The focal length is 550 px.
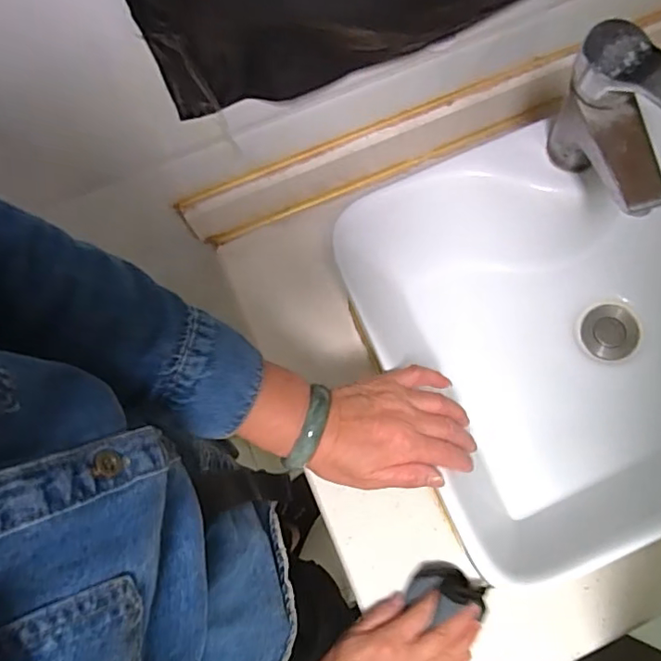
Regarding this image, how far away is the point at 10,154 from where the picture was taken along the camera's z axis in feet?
1.707

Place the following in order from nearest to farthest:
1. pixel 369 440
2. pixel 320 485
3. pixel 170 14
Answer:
pixel 369 440 → pixel 170 14 → pixel 320 485

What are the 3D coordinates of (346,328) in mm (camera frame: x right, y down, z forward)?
(23, 3, 622)

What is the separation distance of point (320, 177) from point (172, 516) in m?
0.438

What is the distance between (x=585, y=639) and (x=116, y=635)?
0.445m

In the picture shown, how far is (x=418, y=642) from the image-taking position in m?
0.459

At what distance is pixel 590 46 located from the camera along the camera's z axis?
1.355ft

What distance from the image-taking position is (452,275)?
57.5 centimetres

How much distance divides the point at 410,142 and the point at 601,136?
0.274m

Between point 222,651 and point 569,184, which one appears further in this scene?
point 569,184

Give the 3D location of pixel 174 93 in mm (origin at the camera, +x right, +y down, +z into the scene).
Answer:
(-124, -194, 519)

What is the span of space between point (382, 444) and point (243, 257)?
35.1 centimetres

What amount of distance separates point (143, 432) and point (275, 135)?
1.286ft

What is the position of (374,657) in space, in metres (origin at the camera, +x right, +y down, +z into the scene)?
(0.040, 0.287, 0.452)

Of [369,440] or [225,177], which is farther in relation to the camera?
[225,177]

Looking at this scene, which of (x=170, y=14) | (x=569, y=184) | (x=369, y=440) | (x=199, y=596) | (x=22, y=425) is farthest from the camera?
(x=569, y=184)

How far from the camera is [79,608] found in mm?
219

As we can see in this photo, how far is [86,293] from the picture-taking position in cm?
34.5

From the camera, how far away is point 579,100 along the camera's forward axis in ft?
1.406

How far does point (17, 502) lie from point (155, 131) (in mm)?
401

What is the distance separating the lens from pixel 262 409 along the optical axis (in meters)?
0.396

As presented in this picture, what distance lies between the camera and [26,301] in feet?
1.057

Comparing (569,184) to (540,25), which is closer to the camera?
(569,184)
